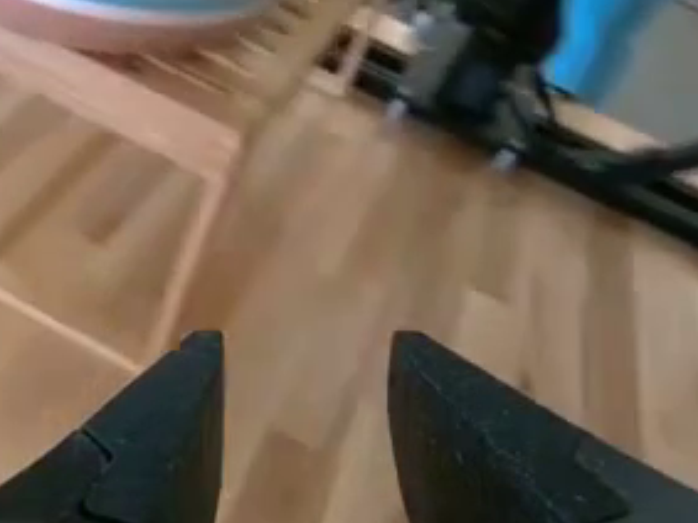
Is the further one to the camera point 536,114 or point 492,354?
point 536,114

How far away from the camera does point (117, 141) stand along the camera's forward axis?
0.558 metres

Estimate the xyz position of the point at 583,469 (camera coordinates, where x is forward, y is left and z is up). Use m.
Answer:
(0.072, -0.020, -0.018)

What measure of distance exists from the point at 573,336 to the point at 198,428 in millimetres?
549

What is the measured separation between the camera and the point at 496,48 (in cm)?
71.1

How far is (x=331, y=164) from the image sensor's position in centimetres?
64.2

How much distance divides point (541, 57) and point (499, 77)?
0.127 ft

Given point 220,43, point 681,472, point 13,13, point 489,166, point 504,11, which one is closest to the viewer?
point 13,13

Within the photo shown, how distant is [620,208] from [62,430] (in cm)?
55.9

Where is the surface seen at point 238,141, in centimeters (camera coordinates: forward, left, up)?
(32.0, 4.6, 4.9)

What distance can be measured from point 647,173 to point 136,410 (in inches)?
28.94

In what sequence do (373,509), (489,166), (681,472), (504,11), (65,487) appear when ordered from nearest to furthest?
(65,487), (373,509), (681,472), (504,11), (489,166)

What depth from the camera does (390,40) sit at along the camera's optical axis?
0.811 m

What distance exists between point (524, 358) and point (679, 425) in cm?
11.2

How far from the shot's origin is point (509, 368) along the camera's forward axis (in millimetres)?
543

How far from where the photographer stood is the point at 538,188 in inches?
29.09

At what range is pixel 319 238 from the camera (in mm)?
566

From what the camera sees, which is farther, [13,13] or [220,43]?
[220,43]

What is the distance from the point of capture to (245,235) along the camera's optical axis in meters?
0.538

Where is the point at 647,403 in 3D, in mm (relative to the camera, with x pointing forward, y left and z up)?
(570, -198, -95)

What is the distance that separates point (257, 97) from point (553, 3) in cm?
42.4

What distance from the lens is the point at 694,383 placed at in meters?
0.609

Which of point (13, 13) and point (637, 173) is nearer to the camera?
point (13, 13)
